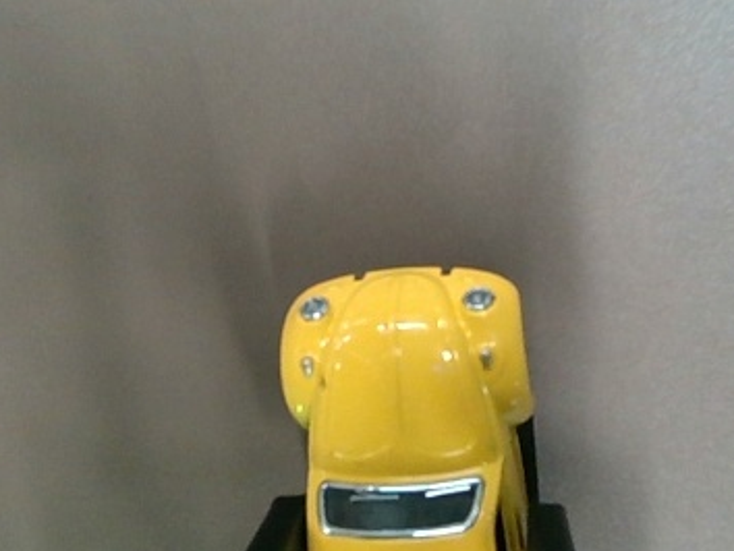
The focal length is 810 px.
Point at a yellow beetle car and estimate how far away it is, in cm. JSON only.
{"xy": [403, 494], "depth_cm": 14.0}
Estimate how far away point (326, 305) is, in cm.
15.3
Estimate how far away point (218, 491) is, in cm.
18.8
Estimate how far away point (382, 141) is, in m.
0.169
